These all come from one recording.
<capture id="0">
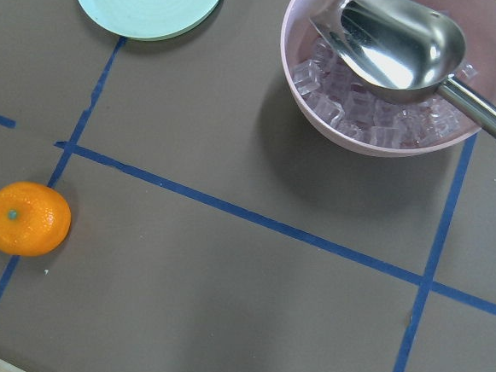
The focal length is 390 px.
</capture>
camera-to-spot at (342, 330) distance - 15 inches
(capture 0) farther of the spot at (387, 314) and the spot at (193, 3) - the spot at (193, 3)
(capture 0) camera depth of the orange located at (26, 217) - 15 inches
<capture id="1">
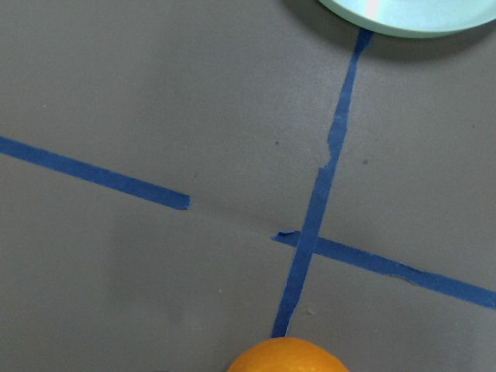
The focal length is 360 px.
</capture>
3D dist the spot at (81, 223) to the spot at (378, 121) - 7 inches
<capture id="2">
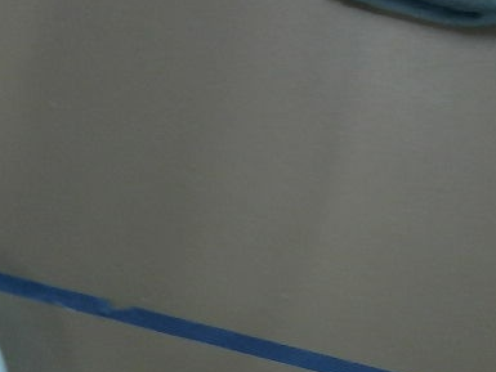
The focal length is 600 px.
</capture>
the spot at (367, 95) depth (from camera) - 13 inches
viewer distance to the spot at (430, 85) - 14 inches
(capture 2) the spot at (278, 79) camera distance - 14 inches
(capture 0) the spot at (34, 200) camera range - 15 inches
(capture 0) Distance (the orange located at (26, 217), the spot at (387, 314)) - 14 inches
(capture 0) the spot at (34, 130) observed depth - 18 inches
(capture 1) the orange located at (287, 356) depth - 6 inches
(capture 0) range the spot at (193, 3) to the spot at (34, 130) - 9 inches
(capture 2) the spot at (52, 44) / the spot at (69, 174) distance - 3 inches
